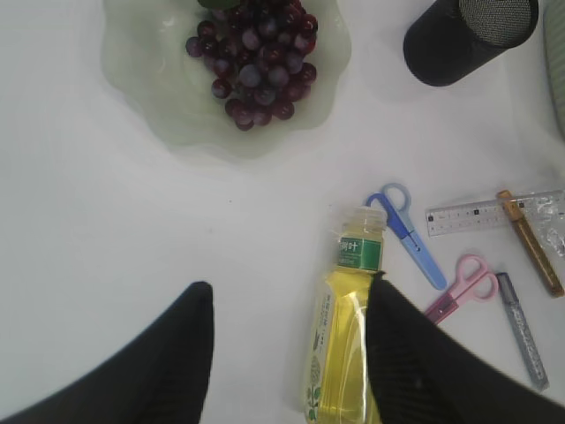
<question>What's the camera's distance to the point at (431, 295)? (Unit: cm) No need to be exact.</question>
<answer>Around 46 centimeters.</answer>
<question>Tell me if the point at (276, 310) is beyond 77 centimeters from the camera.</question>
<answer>no</answer>
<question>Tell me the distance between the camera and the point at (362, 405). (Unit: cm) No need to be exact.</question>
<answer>It's about 38 centimeters away.</answer>
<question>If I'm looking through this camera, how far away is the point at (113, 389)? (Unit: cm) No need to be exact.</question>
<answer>About 7 centimeters.</answer>
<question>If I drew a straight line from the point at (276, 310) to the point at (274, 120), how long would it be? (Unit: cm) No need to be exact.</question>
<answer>Looks like 18 centimeters.</answer>
